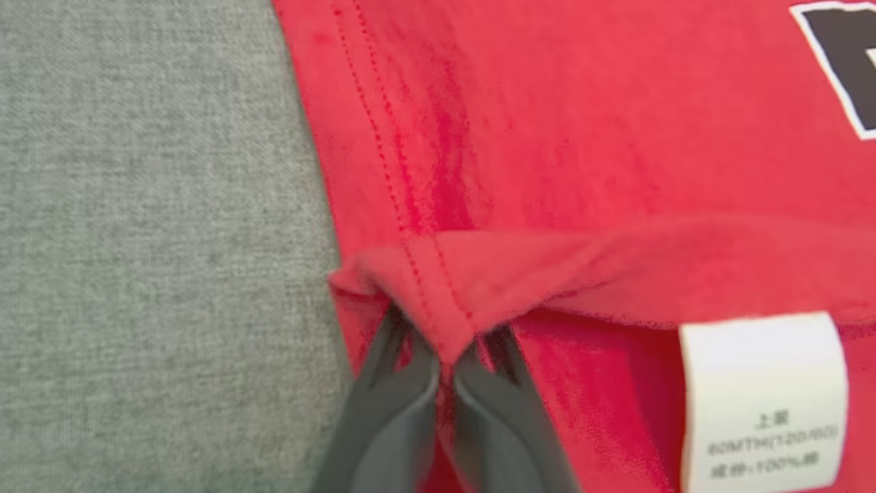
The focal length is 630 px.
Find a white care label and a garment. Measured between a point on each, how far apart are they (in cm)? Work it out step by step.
White care label: pixel (764, 364), depth ~ 10.3 cm
Garment: pixel (776, 63), depth ~ 16.6 cm
Offset in the image plane ~ 7.9 cm
Depth offset = 16.6 - 10.3 = 6.3 cm
Total distance = sqrt(offset in the image plane**2 + depth offset**2) = sqrt(7.9**2 + 6.3**2) = 10.1 cm
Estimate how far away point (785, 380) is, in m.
0.103
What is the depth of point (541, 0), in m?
0.154
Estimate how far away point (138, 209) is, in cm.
11.4
